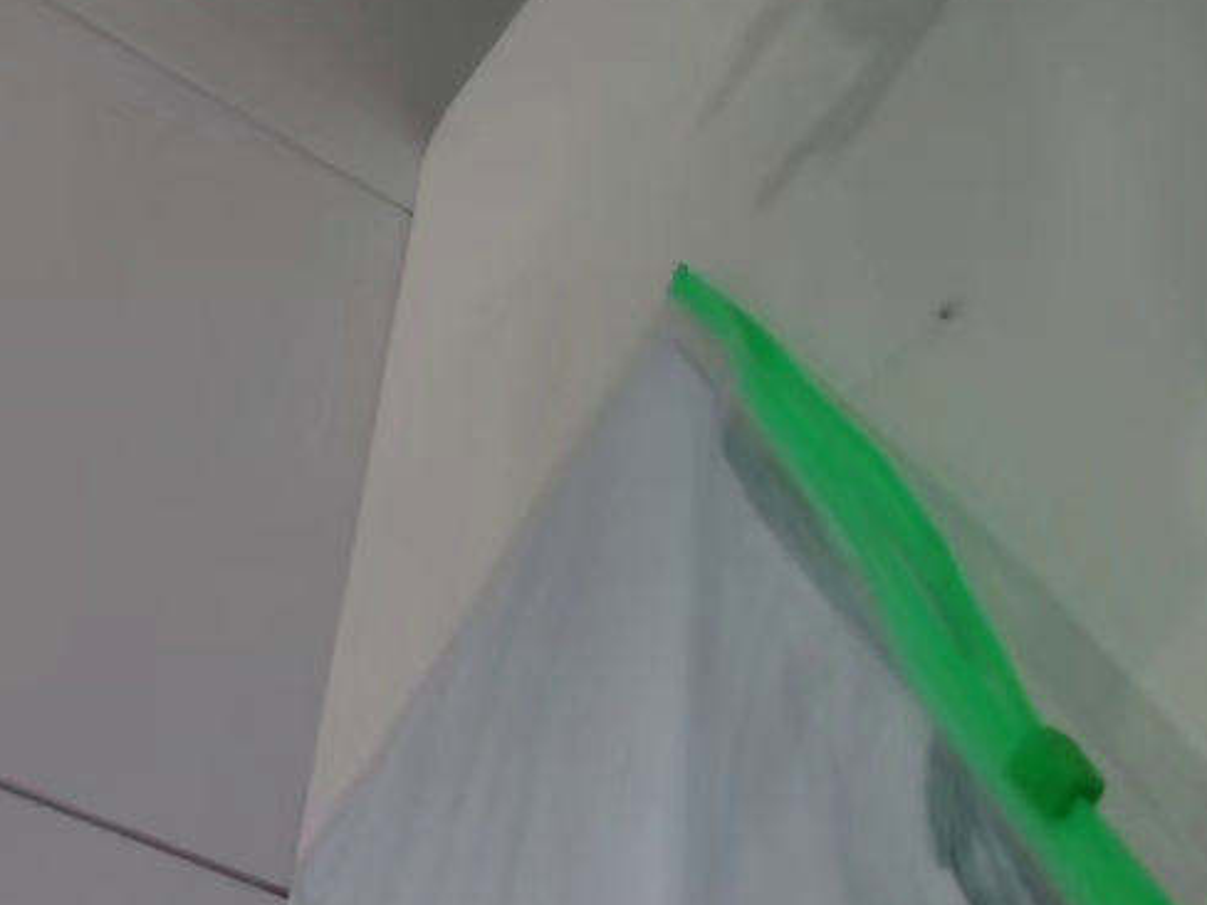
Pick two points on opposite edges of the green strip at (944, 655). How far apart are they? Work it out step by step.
True span: about 1.8 cm
Opposite edges: (909, 680), (991, 624)
Span in the image = sqrt((991 - 909)^2 + (680 - 624)^2) = 99 px
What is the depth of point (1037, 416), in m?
0.277
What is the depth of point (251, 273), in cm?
67.8
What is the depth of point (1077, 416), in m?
0.268
